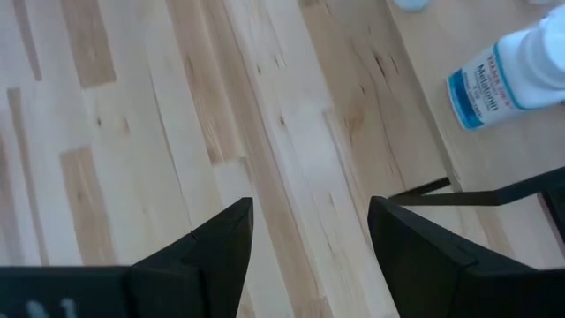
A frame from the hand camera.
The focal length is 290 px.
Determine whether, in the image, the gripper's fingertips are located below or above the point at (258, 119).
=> In the image, the gripper's fingertips are below the point at (258, 119).
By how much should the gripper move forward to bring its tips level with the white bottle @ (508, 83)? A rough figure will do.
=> The along-axis distance from the fingertips to the white bottle @ (508, 83) works out to 9cm.
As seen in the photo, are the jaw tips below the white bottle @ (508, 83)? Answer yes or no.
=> Yes.
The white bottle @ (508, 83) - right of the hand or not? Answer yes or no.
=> Yes.
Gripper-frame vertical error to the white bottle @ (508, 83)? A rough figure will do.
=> In the wrist view, the vertical jog that puts the tool tip in line with the white bottle @ (508, 83) is 4cm up.
